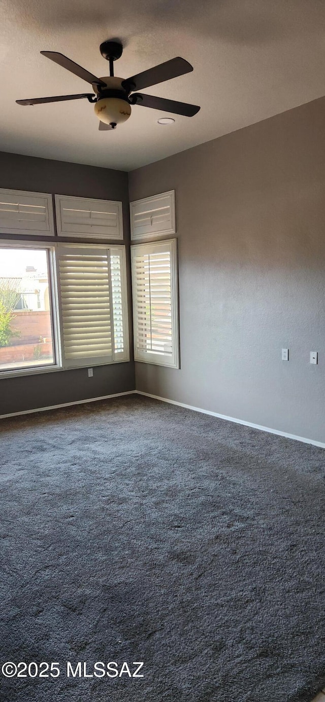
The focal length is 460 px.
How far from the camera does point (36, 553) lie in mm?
2465

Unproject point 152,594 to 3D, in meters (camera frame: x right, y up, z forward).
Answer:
(-0.05, -1.12, 2.11)

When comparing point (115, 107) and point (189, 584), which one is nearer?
point (189, 584)

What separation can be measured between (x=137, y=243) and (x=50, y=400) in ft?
7.26

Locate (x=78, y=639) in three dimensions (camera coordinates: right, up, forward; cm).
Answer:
(-33, -116, 184)

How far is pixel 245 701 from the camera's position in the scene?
1553mm

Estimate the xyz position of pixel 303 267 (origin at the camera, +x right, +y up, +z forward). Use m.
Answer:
(1.18, 0.70, 3.87)

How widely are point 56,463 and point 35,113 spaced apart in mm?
2861

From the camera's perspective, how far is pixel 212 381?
495cm

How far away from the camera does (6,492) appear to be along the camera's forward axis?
10.6ft

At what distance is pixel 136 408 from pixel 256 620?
139 inches

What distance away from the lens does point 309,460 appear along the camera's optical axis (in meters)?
3.63

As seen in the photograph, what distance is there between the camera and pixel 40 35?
2660mm

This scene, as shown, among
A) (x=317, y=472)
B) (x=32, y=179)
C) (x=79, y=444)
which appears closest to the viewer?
(x=317, y=472)

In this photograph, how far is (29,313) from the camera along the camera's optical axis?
5.23 m

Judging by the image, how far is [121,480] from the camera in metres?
3.38

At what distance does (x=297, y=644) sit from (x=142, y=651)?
601 mm

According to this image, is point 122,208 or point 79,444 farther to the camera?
point 122,208

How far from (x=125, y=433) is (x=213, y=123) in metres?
2.97

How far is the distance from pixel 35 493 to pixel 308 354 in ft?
7.98

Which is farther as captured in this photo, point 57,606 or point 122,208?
point 122,208

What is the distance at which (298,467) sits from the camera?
3.51m

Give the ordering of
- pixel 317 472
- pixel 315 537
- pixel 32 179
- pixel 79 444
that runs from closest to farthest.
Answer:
pixel 315 537 → pixel 317 472 → pixel 79 444 → pixel 32 179
